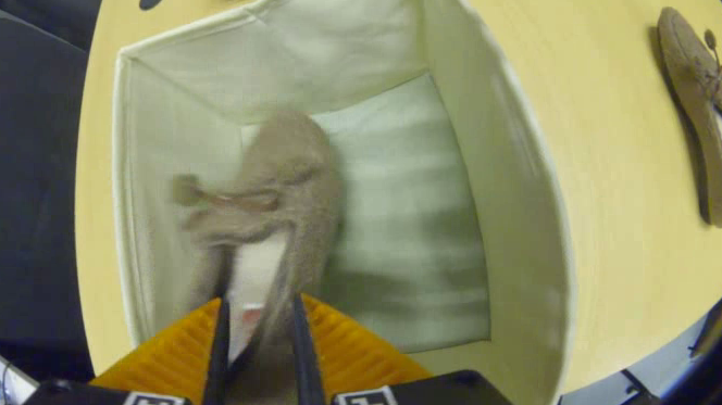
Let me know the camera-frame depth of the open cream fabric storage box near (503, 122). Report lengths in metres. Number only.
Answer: 0.147
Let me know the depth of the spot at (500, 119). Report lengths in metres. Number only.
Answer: 0.151
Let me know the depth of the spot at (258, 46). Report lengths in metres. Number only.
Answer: 0.189
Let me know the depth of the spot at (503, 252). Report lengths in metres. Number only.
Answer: 0.202
